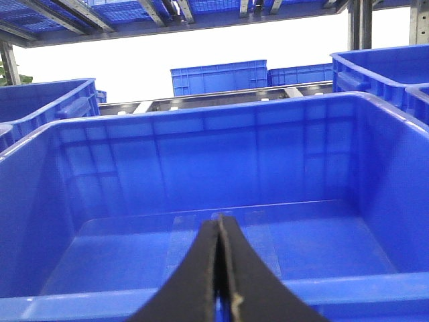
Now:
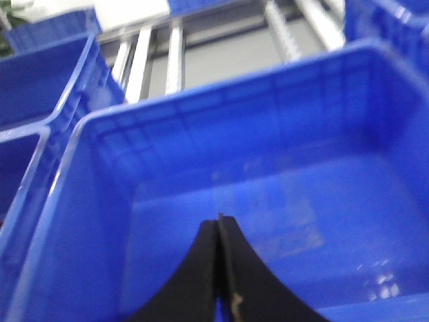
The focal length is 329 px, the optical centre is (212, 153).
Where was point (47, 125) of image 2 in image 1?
[13, 124]
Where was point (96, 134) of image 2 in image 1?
[60, 142]
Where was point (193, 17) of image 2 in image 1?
[194, 99]
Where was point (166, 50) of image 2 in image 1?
hidden
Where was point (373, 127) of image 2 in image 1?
[354, 191]
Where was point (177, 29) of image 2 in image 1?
[175, 108]
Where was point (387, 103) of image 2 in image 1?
[369, 155]
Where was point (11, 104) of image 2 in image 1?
out of view
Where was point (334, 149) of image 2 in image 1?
[313, 210]
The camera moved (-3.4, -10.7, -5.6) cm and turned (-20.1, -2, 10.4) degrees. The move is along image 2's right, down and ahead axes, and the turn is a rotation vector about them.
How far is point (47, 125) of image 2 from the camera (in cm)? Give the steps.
In image 1: (13, 124)
Lens distortion: small
With the camera's turn undone = (13, 124) rotated by (20.1, 2, -10.4) degrees = (1, 41)
Parallax in y = 41 - 125 = -84 px
Pixels from centre = 41 - 153 = -112 px
Depth = (focal length × move down - pixels from centre × move ahead) / parallax = (329 × (-10.7) - (-112) × (-5.6)) / (-84) = (-3520.3 - 627.2) / (-84) = -4147.5 / (-84) = 49.4 cm
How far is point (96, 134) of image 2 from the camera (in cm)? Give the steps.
In image 1: (60, 142)
Lens distortion: small
With the camera's turn undone = (60, 142) rotated by (20.1, 2, -10.4) degrees = (55, 51)
Parallax in y = 51 - 134 = -83 px
Pixels from centre = 51 - 153 = -102 px
Depth = (focal length × move down - pixels from centre × move ahead) / parallax = (329 × (-10.7) - (-102) × (-5.6)) / (-83) = (-3520.3 - 571.2) / (-83) = -4091.5 / (-83) = 49.3 cm
